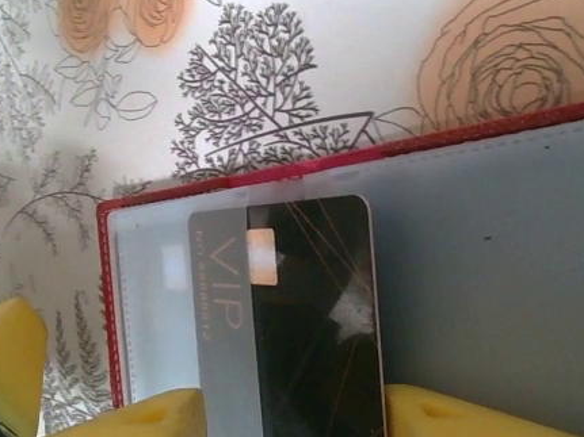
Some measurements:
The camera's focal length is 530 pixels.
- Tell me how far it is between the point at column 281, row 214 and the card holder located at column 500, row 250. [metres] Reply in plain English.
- Straight-line distance, the point at column 281, row 214 to the card holder located at column 500, row 250: 0.038 metres.
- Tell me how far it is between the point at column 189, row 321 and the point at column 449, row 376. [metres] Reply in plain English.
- Straight-line distance, the point at column 189, row 321 to the point at column 449, row 376: 0.069 metres.
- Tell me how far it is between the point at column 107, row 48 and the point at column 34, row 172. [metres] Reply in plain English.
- Straight-line distance, the point at column 107, row 48 to the point at column 34, row 172: 0.067 metres.
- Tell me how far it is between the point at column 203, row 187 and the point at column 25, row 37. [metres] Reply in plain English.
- Straight-line distance, the point at column 203, row 187 to the point at column 25, row 37: 0.124 metres.
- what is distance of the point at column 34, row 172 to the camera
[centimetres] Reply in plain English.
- The point at column 34, row 172 has a depth from the camera of 20.2 centimetres.
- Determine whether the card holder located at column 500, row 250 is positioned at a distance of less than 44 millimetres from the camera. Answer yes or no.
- no
